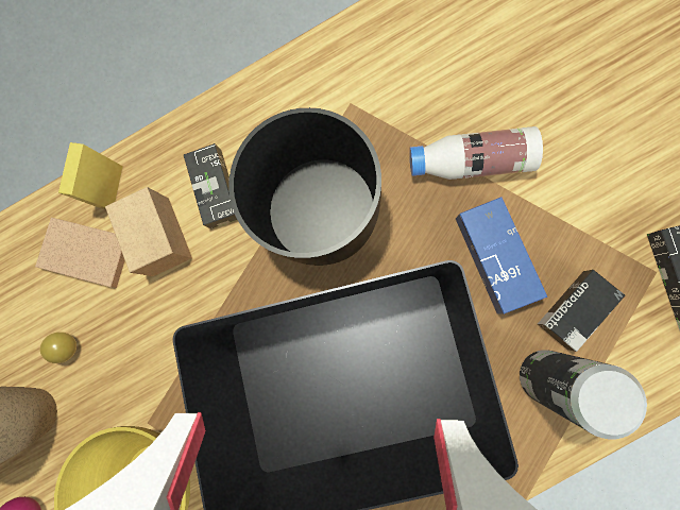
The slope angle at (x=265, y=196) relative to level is 85°.
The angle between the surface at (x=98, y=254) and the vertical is 90°.
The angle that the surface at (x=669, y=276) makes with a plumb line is 0°.
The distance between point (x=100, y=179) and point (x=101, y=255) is 0.085 m.
